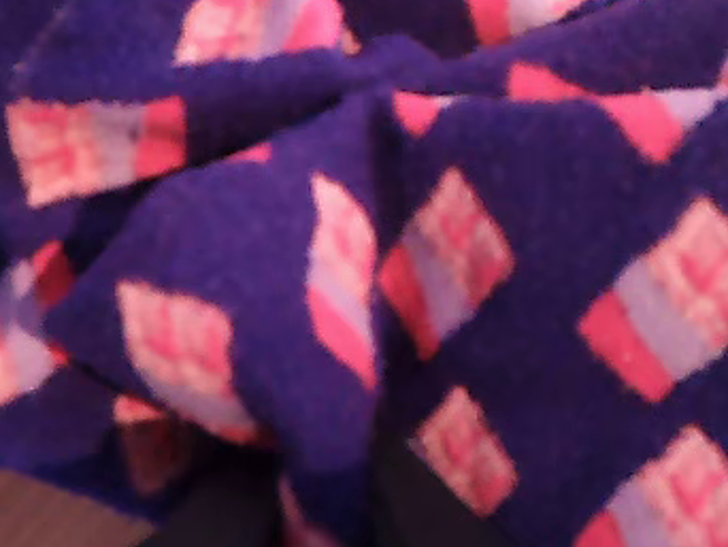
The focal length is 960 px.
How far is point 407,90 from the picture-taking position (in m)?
0.131

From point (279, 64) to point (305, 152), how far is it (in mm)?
21

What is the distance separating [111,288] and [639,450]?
0.066 metres

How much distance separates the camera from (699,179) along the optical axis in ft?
0.374

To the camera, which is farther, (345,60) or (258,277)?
(345,60)

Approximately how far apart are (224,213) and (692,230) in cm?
5.4

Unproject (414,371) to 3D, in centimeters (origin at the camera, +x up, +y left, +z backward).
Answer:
(-1.3, -0.7, -13.0)

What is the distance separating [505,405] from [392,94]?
43 mm

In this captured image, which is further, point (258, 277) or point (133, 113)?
point (133, 113)

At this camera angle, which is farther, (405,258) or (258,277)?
(405,258)

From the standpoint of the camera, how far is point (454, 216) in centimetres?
12.5

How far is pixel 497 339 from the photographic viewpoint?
126 millimetres

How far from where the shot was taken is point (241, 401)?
0.336 ft

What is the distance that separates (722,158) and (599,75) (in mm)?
22

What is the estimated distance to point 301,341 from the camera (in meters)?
0.102

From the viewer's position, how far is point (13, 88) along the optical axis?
126mm

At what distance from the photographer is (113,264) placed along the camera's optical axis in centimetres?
10.8

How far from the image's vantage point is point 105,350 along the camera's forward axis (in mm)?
110

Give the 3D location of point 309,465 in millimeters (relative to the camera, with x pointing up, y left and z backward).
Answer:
(-20, 6, -101)

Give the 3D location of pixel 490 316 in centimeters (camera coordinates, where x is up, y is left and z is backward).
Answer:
(-0.5, -1.6, -12.6)

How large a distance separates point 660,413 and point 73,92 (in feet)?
0.281
